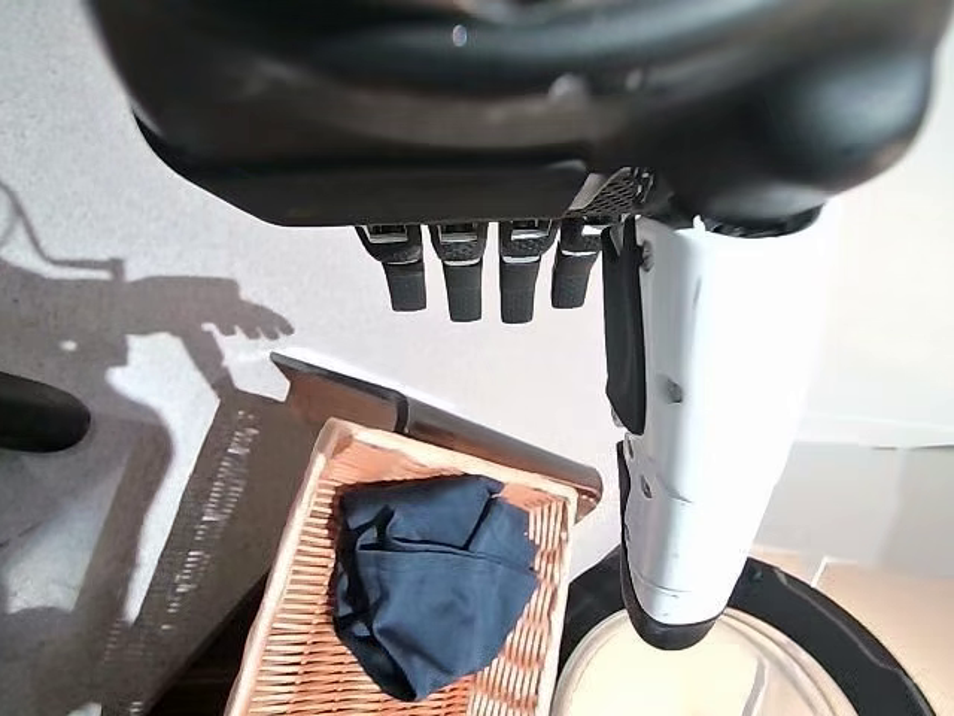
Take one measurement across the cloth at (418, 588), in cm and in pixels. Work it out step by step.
Physical size: about 13.9 cm
Edges: (336, 593), (535, 583)
Size in the image = sqrt((535 - 336)^2 + (593 - 583)^2) = 199 px
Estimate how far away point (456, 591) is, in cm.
29.9
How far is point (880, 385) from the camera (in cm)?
98.1
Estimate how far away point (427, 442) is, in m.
0.334
